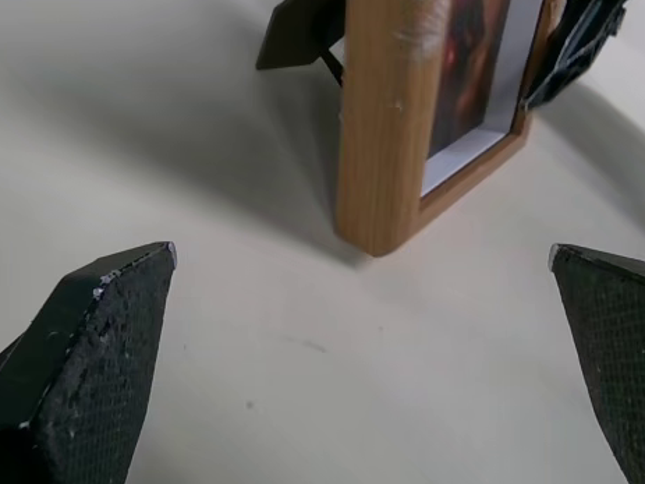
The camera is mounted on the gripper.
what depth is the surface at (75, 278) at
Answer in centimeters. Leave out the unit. 7.4
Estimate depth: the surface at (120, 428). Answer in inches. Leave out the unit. 3.0
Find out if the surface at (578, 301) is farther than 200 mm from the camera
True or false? False
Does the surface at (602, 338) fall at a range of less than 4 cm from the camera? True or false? False
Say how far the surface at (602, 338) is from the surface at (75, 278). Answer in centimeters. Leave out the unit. 7.9
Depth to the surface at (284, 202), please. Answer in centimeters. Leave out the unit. 21.0
